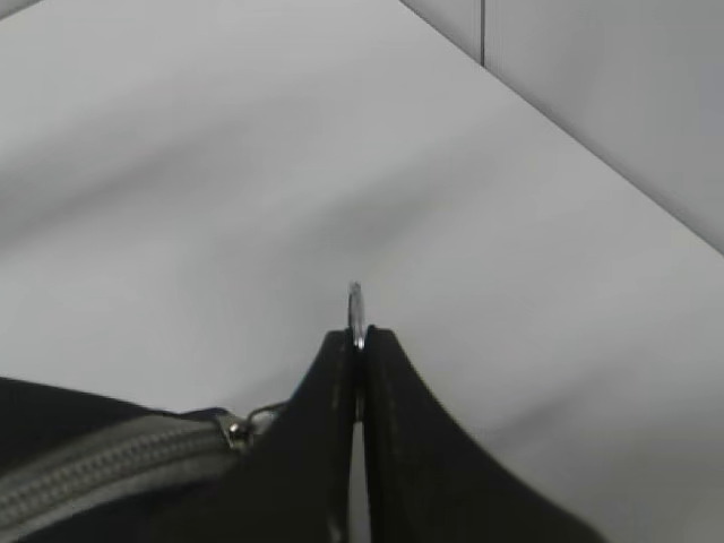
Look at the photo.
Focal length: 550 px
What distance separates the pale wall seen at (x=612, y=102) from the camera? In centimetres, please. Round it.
33
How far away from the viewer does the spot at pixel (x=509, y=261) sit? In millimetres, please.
320
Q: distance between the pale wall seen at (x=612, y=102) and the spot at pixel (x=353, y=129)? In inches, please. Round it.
7
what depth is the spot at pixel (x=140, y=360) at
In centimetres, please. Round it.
32
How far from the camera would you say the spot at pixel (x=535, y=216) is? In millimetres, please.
336
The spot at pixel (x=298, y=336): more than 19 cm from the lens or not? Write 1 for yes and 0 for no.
1
